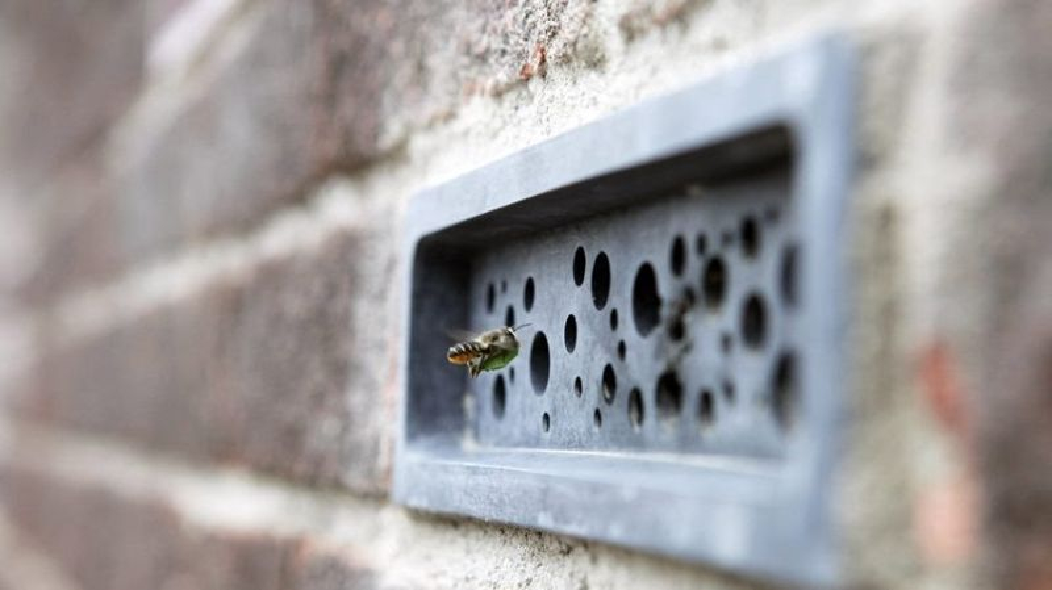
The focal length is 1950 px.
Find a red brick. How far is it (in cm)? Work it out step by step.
Location: (243, 369)
Endpoints: (17, 401), (391, 351)
Apparent size = √((391 - 17)² + (401 - 351)²) = 377 px
Real size ≈ 13.5 cm
Distance = focal length · real size / apparent size = 1950 · 13.5 / 377 = 69.8 cm
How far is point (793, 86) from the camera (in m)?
0.37
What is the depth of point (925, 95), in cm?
35.6
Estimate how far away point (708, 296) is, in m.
0.41
